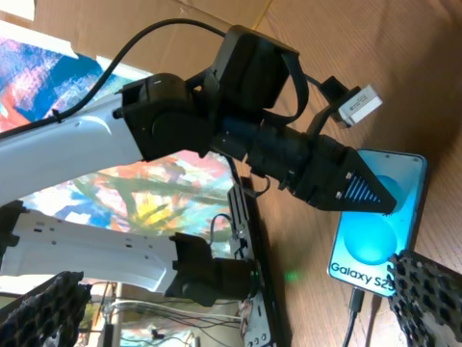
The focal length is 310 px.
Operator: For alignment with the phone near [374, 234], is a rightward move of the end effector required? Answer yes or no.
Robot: yes
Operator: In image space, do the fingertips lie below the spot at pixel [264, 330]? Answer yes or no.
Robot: No.
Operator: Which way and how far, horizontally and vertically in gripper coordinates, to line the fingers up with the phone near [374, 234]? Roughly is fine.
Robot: Right by 0.15m, down by 0.12m.
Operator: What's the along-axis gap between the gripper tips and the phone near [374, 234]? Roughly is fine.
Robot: About 0.19m.
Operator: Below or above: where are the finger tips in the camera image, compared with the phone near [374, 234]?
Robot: Below.
